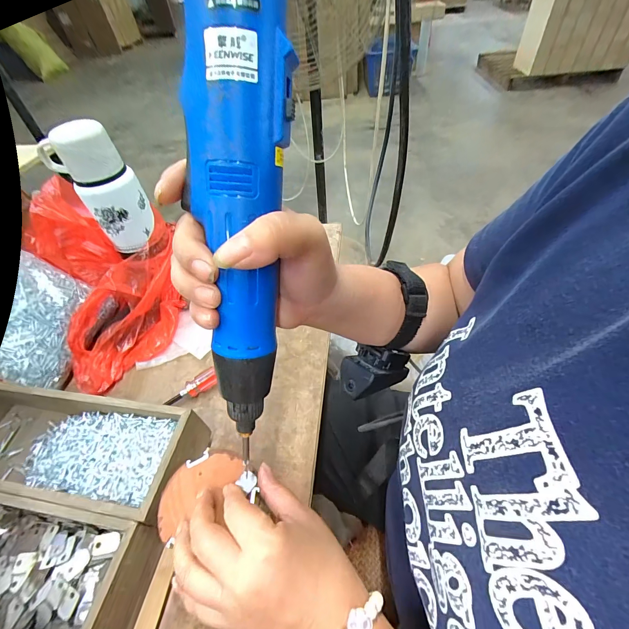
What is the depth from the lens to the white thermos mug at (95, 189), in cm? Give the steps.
Edge pixels: (51, 129), (147, 243)
True size across the view ≈ 19.5 cm
Size in pixels = √((147 - 51)² + (243 - 129)²) = 149 px
Focal length ≈ 320 px
Depth = focal length × true size / size in pixels = 320 × 19.5 / 149 = 41.9 cm
